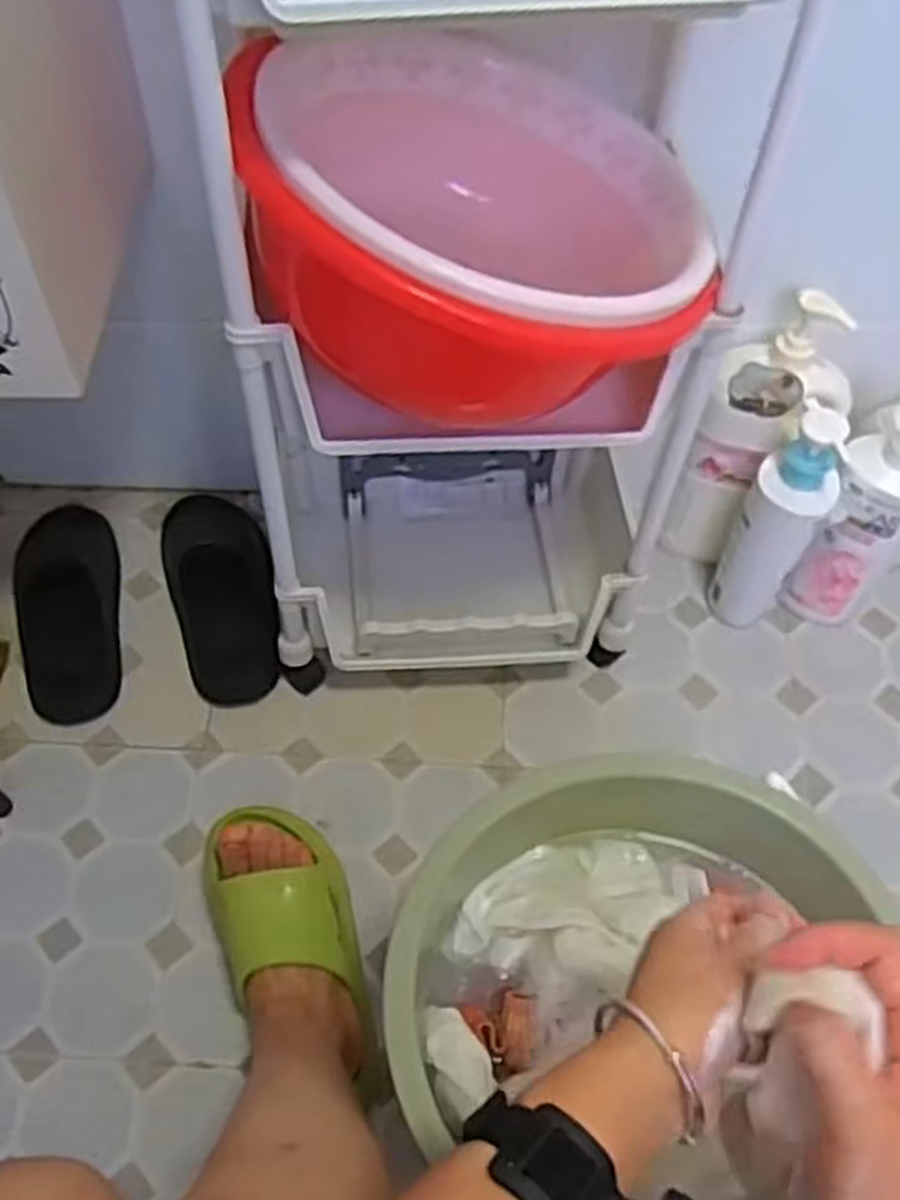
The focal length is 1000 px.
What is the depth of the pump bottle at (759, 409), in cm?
95.0
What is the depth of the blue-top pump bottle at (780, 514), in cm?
94.4
